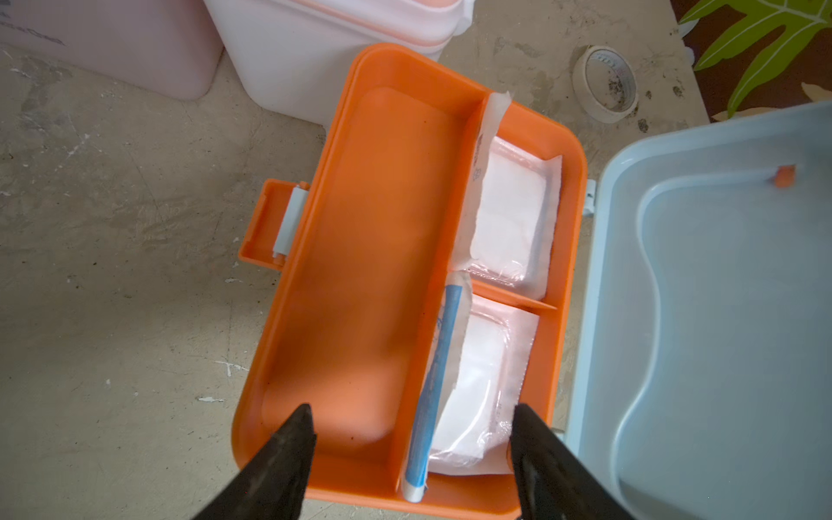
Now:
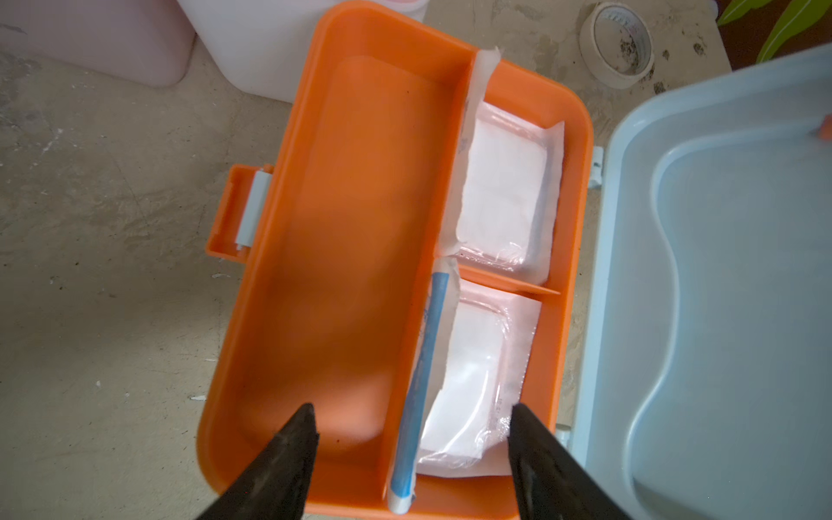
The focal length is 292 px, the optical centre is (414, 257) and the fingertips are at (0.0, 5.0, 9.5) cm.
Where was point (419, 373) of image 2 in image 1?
[433, 375]
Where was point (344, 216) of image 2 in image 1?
[367, 229]
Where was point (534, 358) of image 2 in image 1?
[532, 367]
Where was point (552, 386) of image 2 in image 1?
[548, 392]
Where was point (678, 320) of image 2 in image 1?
[659, 336]
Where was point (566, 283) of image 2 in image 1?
[562, 299]
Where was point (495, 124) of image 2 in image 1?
[501, 154]
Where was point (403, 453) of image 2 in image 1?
[418, 446]
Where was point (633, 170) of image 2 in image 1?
[621, 201]
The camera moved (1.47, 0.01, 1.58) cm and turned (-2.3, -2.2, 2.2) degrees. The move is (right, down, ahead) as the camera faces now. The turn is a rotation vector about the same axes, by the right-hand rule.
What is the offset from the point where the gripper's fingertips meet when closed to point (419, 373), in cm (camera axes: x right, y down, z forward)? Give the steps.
In image 1: (433, 375)
Lens distortion: small
Corrected for the turn = (433, 375) rotated by (2.3, 2.2, -2.2) degrees = (448, 361)
Parallax in x = 448 − 419 = 29 px
Pixels from centre = 448 − 414 = 34 px
Depth = (focal length × move right − pixels from centre × move ahead) / parallax = (292 × 1.47 − 34 × 1.58) / 29 = (429.24 − 53.72) / 29 = 375.52 / 29 = 12.9 cm
Right of the camera ≈ 0.2 cm
Down from the camera ≈ 4.8 cm
Offset = (right, down, depth) − fingertips = (0.2, 4.8, 12.9) − (0.0, 5.0, 9.5) = (0.2, -0.2, 3.4) cm
Between the fingers? no
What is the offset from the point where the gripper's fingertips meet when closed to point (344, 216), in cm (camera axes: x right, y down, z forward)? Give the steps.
In image 1: (367, 229)
Lens distortion: small
Corrected for the turn = (367, 229) rotated by (2.3, 2.2, -2.2) degrees = (377, 219)
Parallax in x = 377 − 344 = 33 px
Pixels from centre = 377 − 414 = -37 px
Depth = (focal length × move right − pixels from centre × move ahead) / parallax = (292 × 1.47 − (-37) × 1.58) / 33 = (429.24 − (-58.46)) / 33 = 487.7 / 33 = 14.8 cm
Right of the camera ≈ -3.5 cm
Down from the camera ≈ -1.9 cm
Offset = (right, down, depth) − fingertips = (-3.5, -1.9, 14.8) − (0.0, 5.0, 9.5) = (-3.5, -6.9, 5.3) cm
Between the fingers? no
